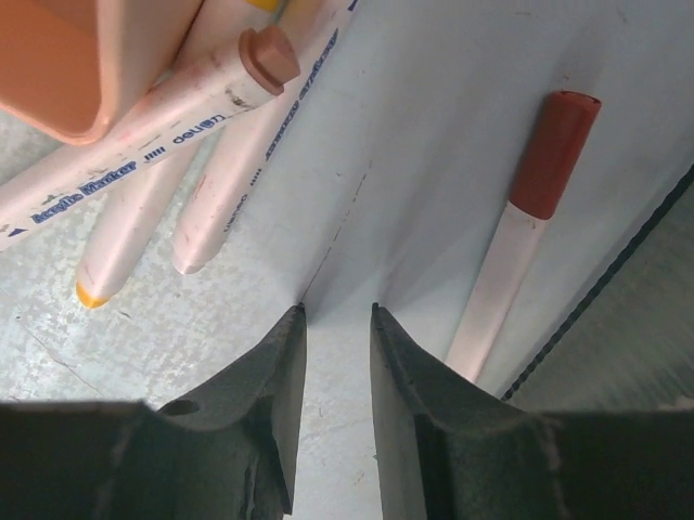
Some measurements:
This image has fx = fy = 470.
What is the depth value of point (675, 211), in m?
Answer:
approx. 0.138 metres
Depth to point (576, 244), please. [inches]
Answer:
approx. 5.6 inches
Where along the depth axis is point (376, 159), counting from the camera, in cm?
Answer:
approx. 12.1 centimetres
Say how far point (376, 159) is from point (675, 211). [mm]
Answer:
approx. 91 millimetres
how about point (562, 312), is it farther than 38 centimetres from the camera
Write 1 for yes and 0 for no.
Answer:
0
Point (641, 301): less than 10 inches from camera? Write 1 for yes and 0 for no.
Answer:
1
